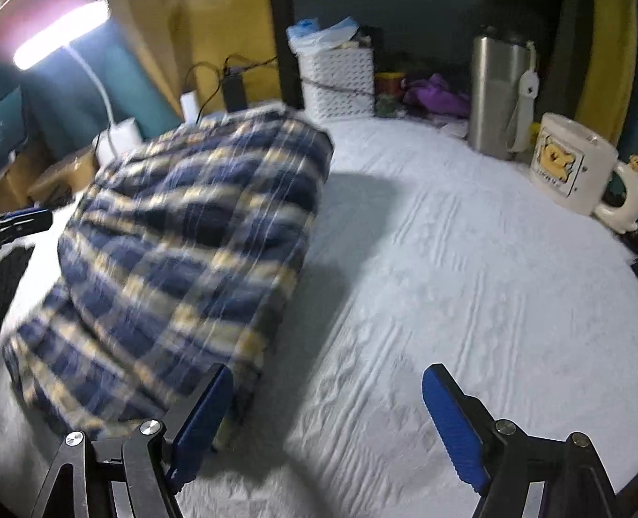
Give me the depth of the surface at (292,257). Use centimeters. Number only. 16.9
Estimate how far from the lens the surface at (326,226) is. Use centimeters. Number only. 21.7
please estimate depth for the surface at (469,194)
Use centimeters. Number only. 23.6
Compared with the surface at (262,190), is the surface at (515,400) farther from the camera? (Y/N) N
Order the surface at (416,167) and the surface at (259,306) by distance to the camera: which is closest? surface at (259,306)
The surface at (416,167) from the surface at (292,257), distance? Use centimeters. Number only. 18.4
how far apart the surface at (326,226) and the surface at (469,194)
Use centimeters. Number only. 13.8
